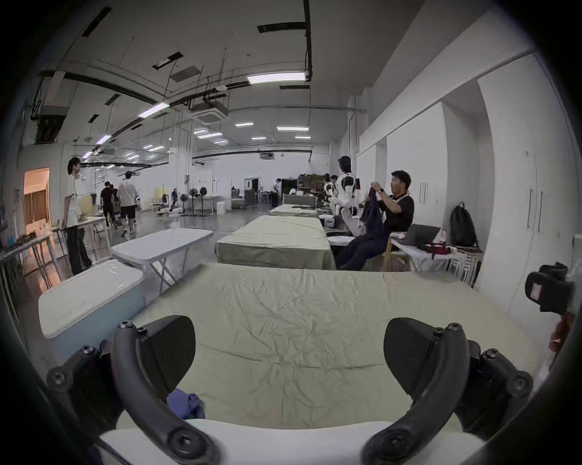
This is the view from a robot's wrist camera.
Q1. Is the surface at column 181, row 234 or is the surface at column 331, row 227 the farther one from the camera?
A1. The surface at column 331, row 227.

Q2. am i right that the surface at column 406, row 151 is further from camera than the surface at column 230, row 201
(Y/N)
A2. N.

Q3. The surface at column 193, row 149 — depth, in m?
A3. 7.04 m.

